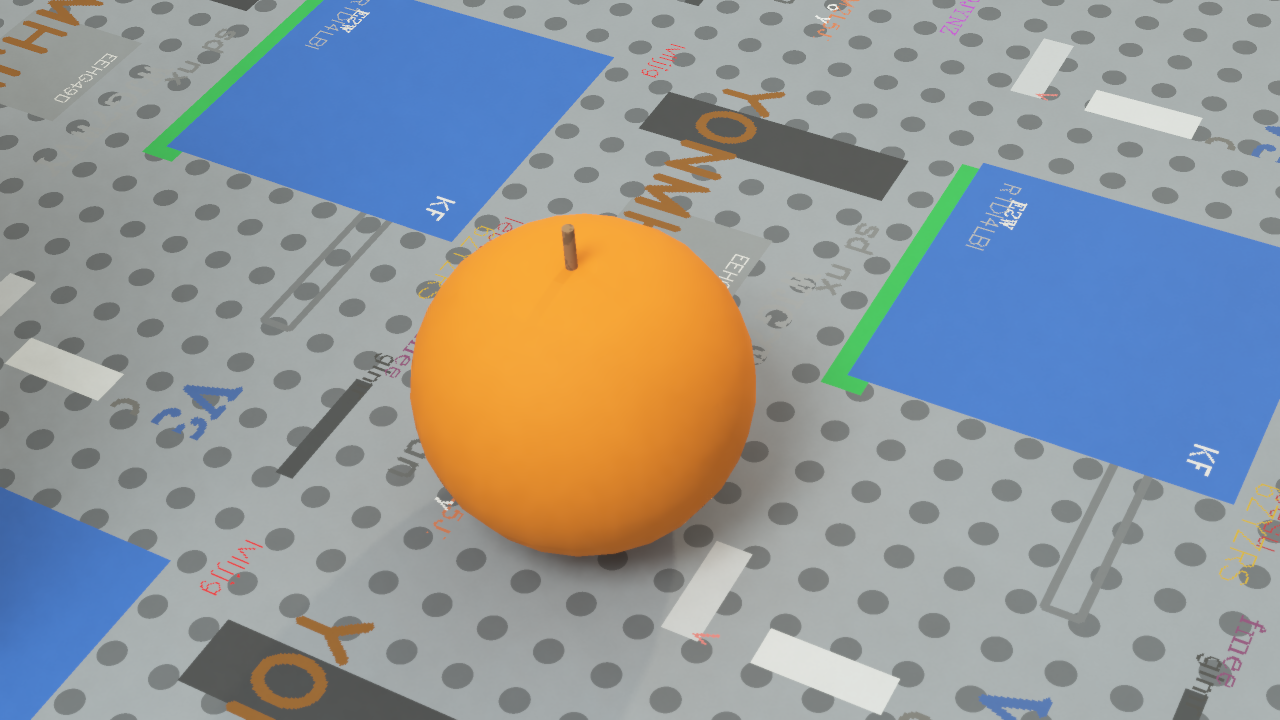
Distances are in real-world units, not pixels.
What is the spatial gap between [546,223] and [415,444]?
72 mm

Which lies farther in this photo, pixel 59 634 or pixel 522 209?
pixel 522 209

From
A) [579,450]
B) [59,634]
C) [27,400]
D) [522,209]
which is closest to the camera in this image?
[579,450]

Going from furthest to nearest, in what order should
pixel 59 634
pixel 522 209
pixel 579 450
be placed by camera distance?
pixel 522 209, pixel 59 634, pixel 579 450

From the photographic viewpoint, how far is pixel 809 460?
44.7cm

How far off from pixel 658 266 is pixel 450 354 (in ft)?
0.148

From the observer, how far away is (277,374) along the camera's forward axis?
0.475m

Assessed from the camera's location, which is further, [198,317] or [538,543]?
[198,317]

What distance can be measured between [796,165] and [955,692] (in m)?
0.168

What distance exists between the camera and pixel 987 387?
46.0cm

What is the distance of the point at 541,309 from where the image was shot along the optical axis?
0.391m

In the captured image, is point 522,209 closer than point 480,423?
No

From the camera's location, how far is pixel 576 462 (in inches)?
15.26

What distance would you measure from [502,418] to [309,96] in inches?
7.63

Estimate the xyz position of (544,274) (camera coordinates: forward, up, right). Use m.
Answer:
(0.396, 0.017, -0.019)

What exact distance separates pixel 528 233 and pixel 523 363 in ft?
0.113

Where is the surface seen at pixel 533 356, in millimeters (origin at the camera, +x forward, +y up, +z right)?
(387, 1, -21)

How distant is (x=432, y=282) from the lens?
0.495 m

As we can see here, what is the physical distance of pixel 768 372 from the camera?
46.7 centimetres

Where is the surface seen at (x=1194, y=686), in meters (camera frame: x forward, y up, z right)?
(0.399, -0.065, 0.111)

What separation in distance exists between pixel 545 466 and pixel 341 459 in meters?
0.082

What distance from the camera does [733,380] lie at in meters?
0.401

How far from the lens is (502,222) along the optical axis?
20.06 inches
